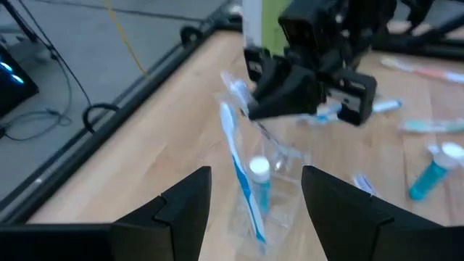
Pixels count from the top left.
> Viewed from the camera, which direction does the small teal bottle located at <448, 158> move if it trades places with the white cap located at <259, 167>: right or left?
Left
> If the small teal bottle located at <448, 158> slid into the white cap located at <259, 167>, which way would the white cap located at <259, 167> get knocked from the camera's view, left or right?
Left
